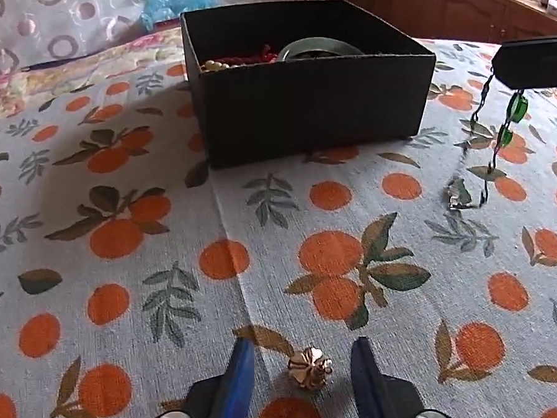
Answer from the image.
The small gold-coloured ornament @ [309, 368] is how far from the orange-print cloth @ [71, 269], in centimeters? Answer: About 11.3 centimeters.
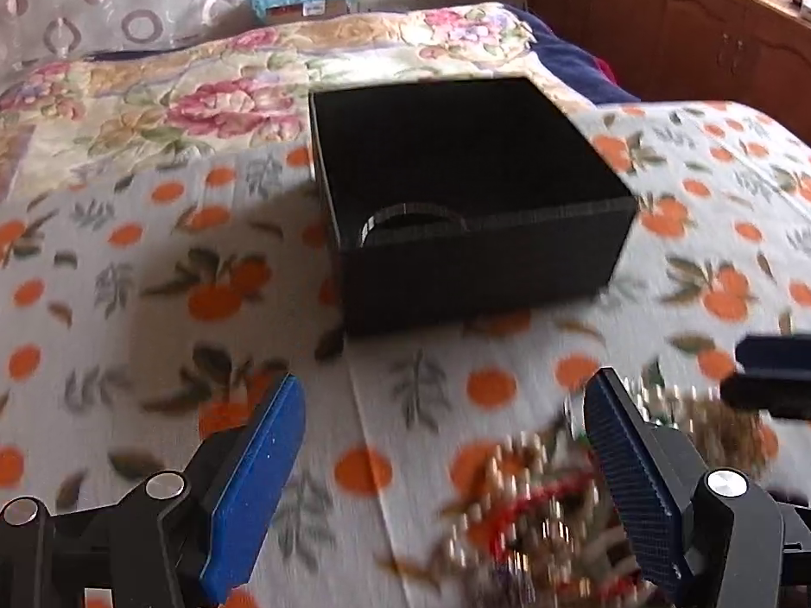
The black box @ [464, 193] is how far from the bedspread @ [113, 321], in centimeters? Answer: About 20.0 centimeters.
